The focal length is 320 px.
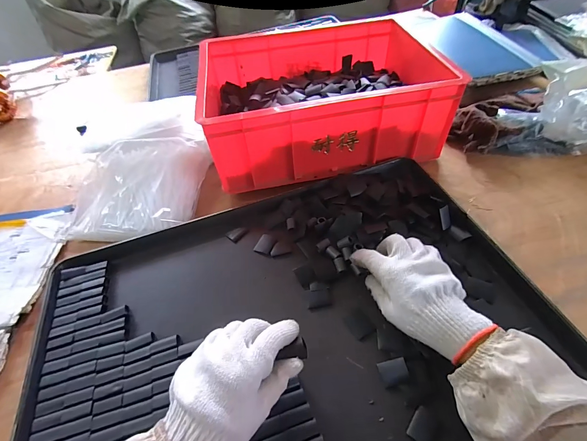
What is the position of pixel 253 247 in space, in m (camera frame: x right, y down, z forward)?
(-0.060, 0.041, 0.479)

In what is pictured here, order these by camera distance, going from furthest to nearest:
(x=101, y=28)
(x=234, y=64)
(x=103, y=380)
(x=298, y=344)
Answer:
(x=101, y=28) > (x=234, y=64) > (x=103, y=380) > (x=298, y=344)

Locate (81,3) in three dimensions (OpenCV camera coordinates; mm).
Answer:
(-1440, -1472, 2146)

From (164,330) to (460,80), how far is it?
54.3 centimetres

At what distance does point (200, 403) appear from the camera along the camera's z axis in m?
0.253

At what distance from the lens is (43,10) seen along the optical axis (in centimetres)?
181.7

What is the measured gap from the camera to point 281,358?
30.5 centimetres

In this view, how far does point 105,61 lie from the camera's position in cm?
124.1

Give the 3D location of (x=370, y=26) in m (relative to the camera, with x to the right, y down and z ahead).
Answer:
(0.160, -0.405, 0.659)

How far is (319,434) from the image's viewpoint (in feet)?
1.020

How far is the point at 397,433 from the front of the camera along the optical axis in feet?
1.022

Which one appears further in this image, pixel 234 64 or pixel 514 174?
pixel 234 64

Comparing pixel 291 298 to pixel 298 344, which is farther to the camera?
pixel 291 298

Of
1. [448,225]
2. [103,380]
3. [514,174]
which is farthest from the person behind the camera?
[514,174]

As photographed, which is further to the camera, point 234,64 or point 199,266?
point 234,64

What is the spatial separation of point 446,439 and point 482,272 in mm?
207

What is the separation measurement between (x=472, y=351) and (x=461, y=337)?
0.046ft

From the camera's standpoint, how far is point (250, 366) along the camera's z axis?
0.269m

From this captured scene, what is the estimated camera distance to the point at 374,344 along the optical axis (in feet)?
1.198

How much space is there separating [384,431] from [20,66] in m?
1.705

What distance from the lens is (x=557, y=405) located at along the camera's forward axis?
0.236m

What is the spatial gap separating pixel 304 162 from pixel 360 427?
0.368 metres

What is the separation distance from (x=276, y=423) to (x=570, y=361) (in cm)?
31.7
